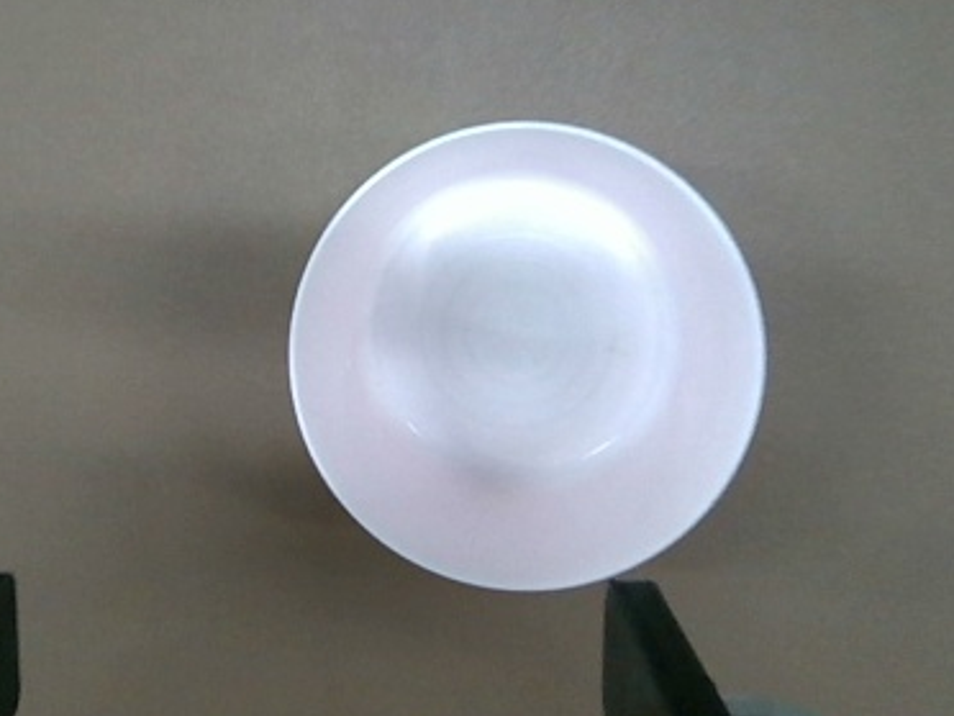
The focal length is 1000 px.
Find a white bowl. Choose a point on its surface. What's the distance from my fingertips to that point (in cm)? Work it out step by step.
Where the fingertips would meet: at (315, 597), depth: about 16.4 cm
White bowl: at (527, 327), depth: about 30.1 cm
Forward = object depth - fingertip depth = 30.1 - 16.4 = 13.7 cm
Right of the fingertips: about 5.6 cm
Down from the fingertips: about -3.0 cm
Straight-line distance = sqrt(forward^2 + right^2 + down^2) = sqrt(13.7^2 + 5.6^2 + (-3.0)^2) = 15.1 cm
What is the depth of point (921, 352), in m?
0.29
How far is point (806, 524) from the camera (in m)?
0.30
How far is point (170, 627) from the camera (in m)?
0.32
